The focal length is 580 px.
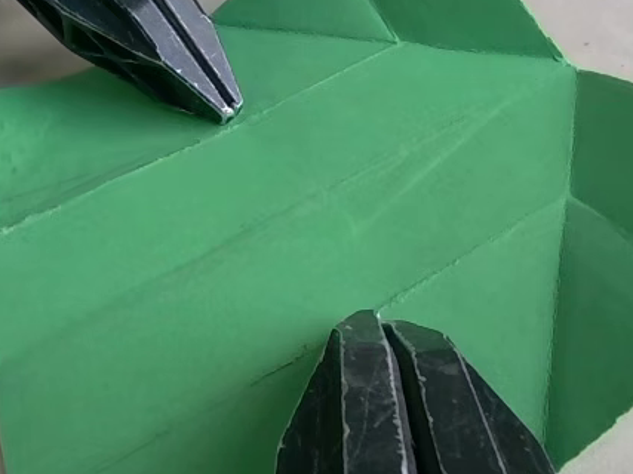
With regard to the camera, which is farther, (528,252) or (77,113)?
(77,113)

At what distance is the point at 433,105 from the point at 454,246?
0.038m

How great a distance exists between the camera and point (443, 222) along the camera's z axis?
11.7 cm

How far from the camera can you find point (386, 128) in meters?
0.132

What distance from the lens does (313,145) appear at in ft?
0.434

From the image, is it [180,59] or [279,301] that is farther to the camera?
[180,59]

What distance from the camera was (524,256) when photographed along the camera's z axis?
0.111m

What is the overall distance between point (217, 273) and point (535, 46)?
94 mm

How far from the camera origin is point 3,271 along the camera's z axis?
0.398ft

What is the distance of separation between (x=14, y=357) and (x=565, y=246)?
107 mm

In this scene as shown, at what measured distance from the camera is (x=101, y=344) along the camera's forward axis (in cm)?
10.8

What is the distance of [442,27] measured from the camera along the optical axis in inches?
5.78

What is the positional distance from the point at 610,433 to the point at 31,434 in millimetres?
99

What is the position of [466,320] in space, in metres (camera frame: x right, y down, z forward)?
(0.028, 0.015, 0.105)

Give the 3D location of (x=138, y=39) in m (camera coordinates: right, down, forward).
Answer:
(-0.039, -0.043, 0.131)

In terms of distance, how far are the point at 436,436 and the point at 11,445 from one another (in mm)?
77

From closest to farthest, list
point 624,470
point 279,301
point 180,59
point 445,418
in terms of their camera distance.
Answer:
point 445,418
point 624,470
point 279,301
point 180,59

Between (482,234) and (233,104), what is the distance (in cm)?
6.4

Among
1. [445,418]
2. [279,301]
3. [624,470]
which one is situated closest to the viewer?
[445,418]

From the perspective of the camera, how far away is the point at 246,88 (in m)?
0.145

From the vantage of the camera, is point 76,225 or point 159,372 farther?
point 76,225

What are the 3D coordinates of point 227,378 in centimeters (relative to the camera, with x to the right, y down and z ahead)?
(-1.6, 2.5, 10.2)

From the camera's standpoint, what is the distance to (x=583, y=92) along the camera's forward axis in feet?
0.428
